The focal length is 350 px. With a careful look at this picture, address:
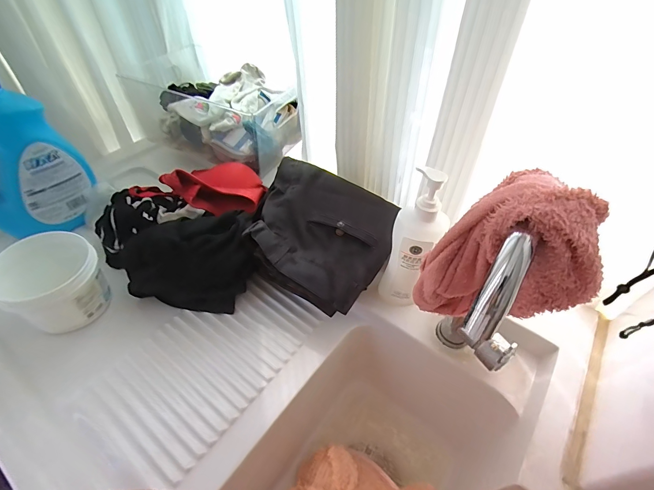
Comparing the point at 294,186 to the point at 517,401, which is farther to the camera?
the point at 294,186

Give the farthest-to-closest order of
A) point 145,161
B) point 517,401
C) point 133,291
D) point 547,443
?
point 145,161
point 133,291
point 517,401
point 547,443

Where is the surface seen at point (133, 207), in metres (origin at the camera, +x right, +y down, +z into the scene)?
(-0.324, -0.062, 0.580)

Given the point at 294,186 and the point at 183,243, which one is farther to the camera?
the point at 294,186

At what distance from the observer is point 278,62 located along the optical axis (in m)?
1.071

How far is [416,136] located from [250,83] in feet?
1.360

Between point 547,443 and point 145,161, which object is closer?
point 547,443

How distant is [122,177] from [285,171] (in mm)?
394

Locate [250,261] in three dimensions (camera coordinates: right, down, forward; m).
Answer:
(-0.109, 0.023, 0.493)

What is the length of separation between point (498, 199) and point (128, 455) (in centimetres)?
91.6

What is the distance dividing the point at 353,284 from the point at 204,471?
28.0cm

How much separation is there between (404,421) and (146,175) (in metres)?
0.727

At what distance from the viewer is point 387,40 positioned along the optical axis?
433 mm

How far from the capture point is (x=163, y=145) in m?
0.790

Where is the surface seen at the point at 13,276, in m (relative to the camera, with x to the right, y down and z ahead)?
(-0.452, 0.046, 0.499)

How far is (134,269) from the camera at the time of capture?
0.488 metres

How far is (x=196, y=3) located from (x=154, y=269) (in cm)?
65.0

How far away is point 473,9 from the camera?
364 mm

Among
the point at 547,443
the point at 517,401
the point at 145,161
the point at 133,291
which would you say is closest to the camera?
the point at 547,443

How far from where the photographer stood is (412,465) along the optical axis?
1.776 feet

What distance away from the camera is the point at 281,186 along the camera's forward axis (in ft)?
1.906

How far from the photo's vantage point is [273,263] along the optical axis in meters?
0.486

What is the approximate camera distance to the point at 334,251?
51.1 cm
